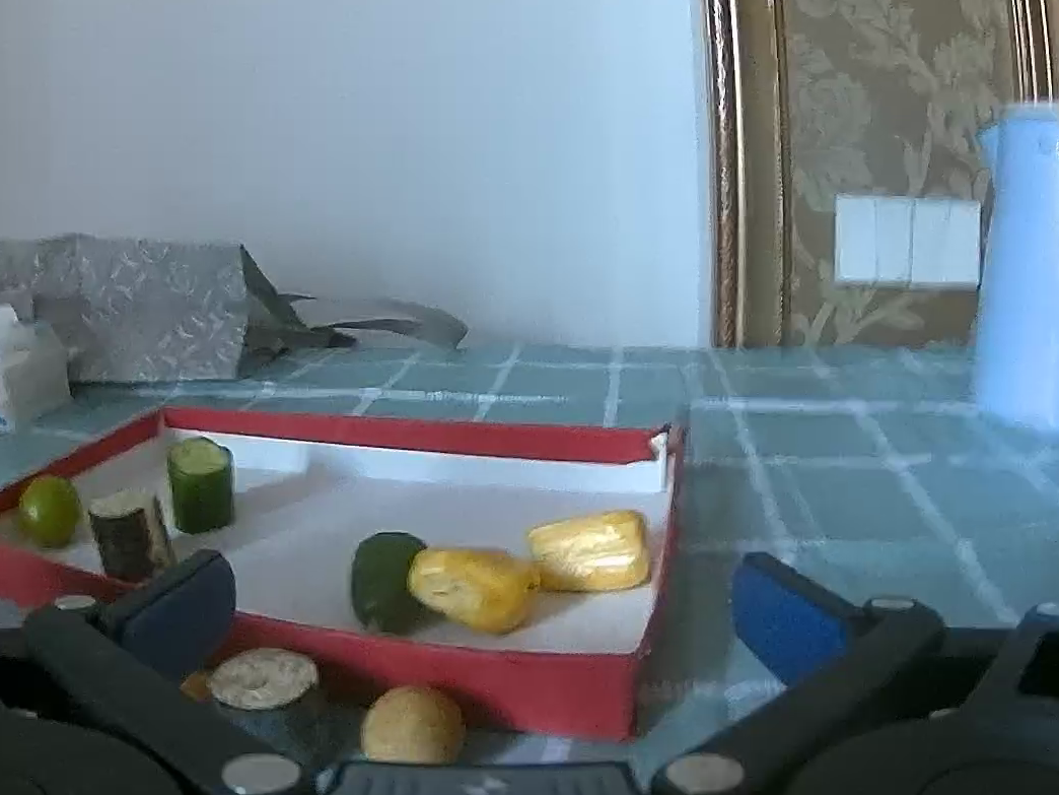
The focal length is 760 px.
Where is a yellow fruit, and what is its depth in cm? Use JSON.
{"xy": [597, 551], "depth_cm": 29.1}
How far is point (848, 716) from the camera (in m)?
0.064
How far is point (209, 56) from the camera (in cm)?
87.5
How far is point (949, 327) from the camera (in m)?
0.712
